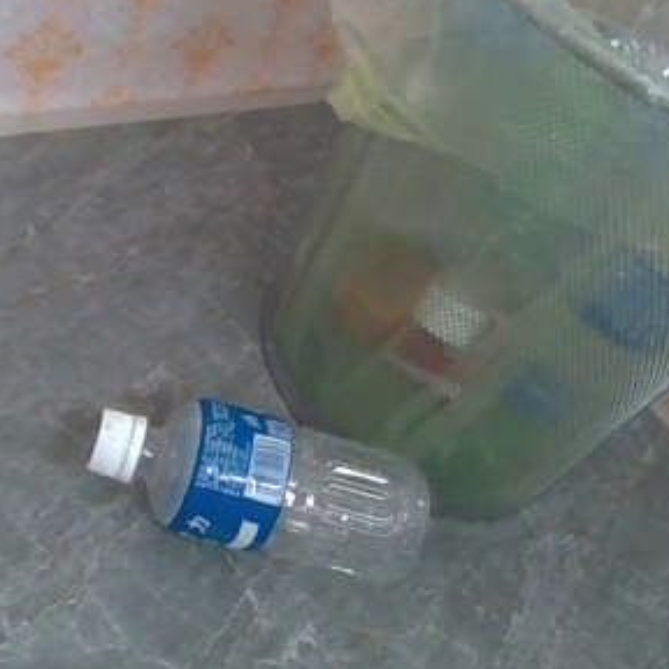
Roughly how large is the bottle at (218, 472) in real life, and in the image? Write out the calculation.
Real span ~ 15.8 cm
Edge pixels: (98, 438), (424, 531)
Apparent span = sqrt((424 - 98)**2 + (531 - 438)**2) = 339 px
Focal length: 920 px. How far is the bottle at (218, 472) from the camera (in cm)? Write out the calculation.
Distance from the camera = focal length * real span / apparent span = 920 * 15.8 / 339 = 42.9 cm
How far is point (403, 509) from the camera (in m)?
0.43
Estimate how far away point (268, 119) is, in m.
0.75
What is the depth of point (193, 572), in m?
0.43
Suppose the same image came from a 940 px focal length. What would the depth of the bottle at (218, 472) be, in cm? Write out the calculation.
Distance from the camera = focal length * real span / apparent span = 940 * 15.8 / 339 = 43.8 cm
